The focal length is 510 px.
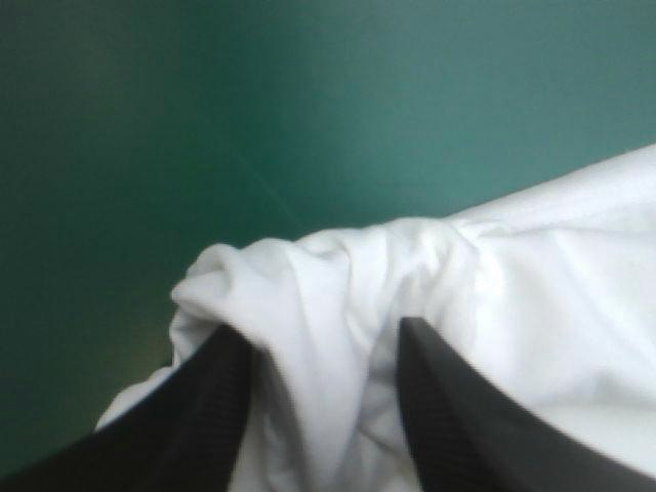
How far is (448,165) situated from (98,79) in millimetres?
127

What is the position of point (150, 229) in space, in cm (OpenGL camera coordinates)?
(-6.2, -0.3, -18.0)

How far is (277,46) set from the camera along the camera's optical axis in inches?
6.96

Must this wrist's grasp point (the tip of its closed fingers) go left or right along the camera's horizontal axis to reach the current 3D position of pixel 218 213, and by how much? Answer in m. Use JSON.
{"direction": "left", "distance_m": 0.038}

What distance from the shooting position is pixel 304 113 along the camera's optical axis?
0.575ft

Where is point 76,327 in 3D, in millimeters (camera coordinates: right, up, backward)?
(-88, -38, -182)

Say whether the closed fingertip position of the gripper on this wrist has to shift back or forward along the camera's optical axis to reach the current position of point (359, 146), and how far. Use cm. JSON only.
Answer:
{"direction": "forward", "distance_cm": 5.3}

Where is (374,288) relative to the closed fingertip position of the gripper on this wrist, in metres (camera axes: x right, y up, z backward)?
(0.011, 0.015, -0.004)

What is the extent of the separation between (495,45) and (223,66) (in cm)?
9.2

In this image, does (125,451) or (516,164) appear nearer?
(125,451)

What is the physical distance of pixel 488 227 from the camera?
14.3 cm

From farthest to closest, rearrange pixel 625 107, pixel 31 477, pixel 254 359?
pixel 625 107 > pixel 254 359 > pixel 31 477

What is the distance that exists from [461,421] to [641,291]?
8.5 cm

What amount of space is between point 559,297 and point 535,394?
0.025 m

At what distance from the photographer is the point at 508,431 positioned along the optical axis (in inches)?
2.86

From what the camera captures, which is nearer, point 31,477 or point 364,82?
point 31,477

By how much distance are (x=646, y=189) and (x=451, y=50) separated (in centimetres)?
7.3

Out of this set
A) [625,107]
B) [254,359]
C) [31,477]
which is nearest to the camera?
[31,477]

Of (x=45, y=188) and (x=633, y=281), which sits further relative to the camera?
(x=45, y=188)

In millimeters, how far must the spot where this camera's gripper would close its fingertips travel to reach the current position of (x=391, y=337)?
16

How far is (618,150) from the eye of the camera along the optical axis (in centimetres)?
16.4

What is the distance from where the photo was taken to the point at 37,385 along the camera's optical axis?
0.601 feet

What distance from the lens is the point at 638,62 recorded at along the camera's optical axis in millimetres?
164

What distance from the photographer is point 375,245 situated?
0.128 meters

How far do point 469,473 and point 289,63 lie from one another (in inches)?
5.62

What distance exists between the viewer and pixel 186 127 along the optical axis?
0.180 metres

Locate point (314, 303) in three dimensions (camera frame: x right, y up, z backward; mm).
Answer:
(-2, -19, -115)
